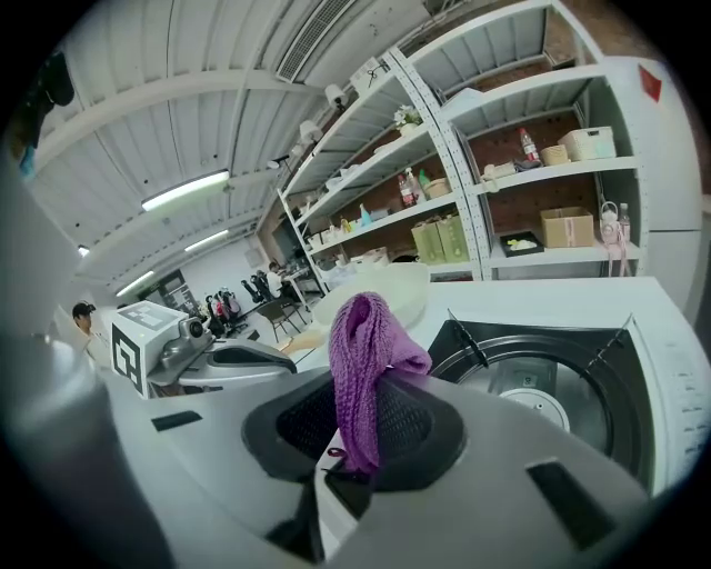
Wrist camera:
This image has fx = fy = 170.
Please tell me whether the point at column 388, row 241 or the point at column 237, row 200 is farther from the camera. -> That would be the point at column 237, row 200.
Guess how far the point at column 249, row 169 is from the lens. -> Around 2.42 m.
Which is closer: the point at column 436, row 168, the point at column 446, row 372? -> It's the point at column 446, row 372.
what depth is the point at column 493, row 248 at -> Estimated at 0.93 m.
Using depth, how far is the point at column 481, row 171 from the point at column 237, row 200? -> About 4.56 m.
